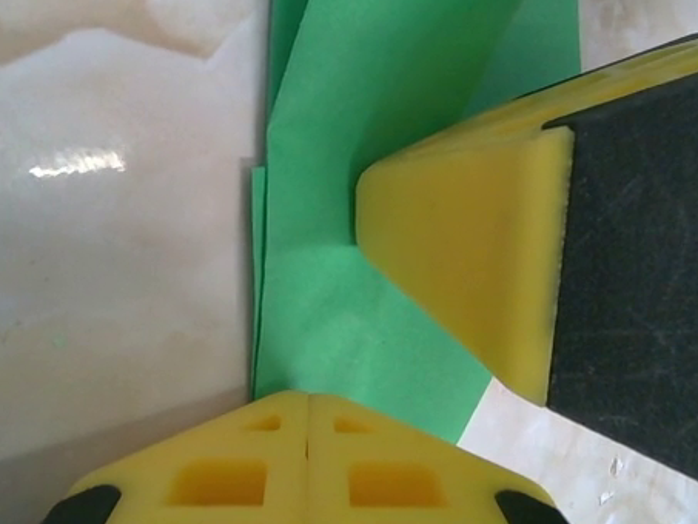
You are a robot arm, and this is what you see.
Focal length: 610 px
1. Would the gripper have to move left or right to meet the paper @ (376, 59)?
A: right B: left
A
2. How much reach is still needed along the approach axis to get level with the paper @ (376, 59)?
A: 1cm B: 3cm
B
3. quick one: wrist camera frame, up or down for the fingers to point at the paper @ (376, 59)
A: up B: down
A
